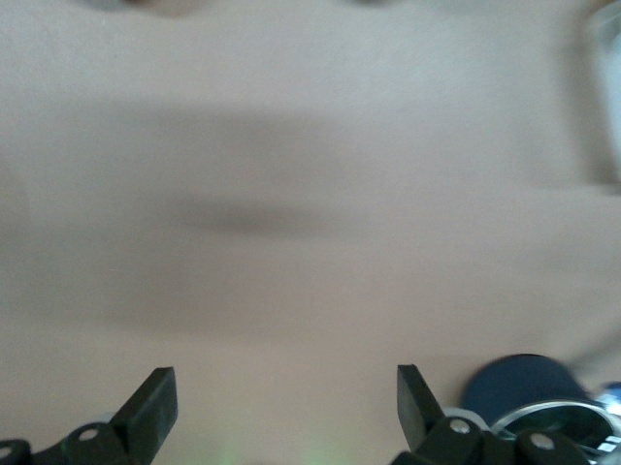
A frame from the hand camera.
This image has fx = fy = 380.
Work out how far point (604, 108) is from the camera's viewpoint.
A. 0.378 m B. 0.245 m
A.
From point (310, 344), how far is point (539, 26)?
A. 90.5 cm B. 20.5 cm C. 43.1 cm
C.
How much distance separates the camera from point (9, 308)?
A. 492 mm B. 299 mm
A.
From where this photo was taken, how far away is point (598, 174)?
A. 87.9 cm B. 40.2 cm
B.
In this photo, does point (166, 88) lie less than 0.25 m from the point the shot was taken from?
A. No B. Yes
A.
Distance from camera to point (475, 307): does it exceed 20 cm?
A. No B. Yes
B.
